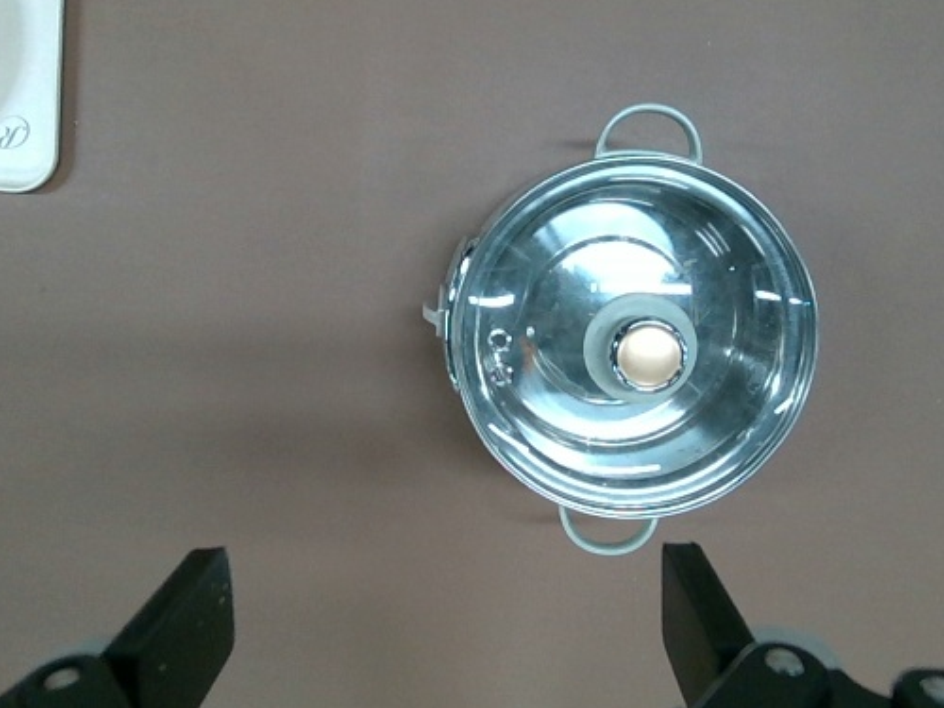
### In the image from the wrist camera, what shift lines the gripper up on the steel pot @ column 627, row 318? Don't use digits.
Right: four inches / up: zero inches.

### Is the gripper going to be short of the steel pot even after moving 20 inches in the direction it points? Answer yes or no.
No.

